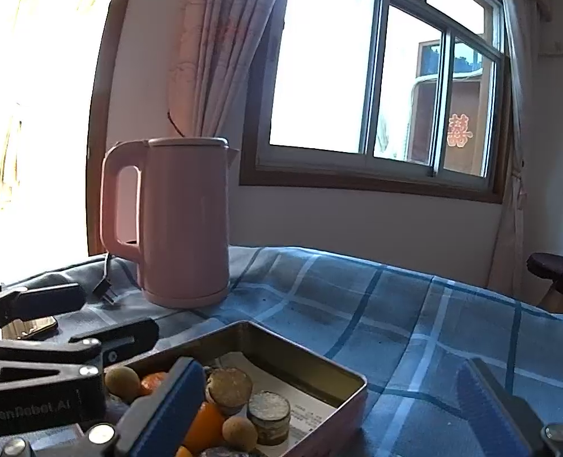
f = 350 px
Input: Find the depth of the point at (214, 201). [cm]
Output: 47.0 cm or so.
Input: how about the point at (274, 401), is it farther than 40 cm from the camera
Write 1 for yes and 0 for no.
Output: 0
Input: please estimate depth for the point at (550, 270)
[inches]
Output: Depth: 60.8 in.
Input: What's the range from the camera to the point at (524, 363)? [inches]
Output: About 12.4 in.
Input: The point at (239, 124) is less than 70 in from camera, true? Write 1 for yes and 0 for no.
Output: 1
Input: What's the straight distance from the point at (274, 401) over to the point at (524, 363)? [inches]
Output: That's roughly 11.9 in.
